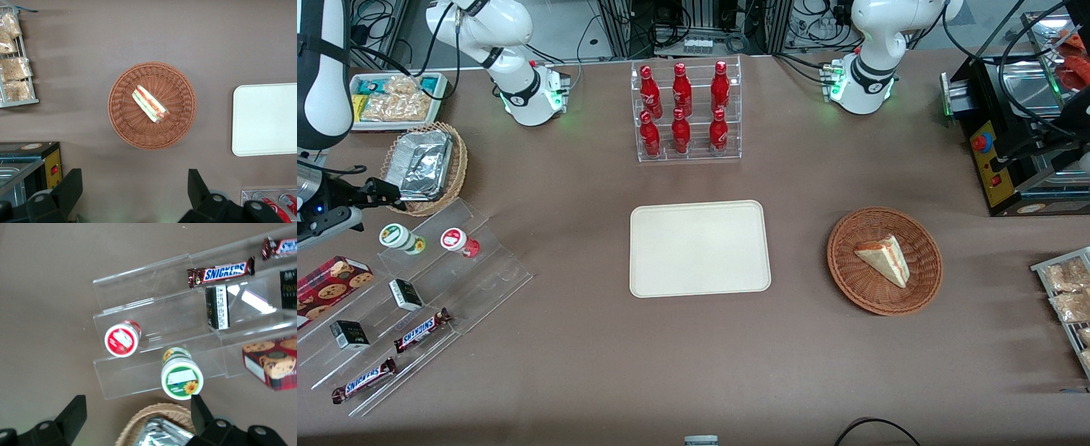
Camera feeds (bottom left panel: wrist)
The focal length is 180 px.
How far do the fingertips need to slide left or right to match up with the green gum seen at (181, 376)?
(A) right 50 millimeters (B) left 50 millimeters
A
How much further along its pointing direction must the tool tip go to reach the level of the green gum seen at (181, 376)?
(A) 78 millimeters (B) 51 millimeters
A
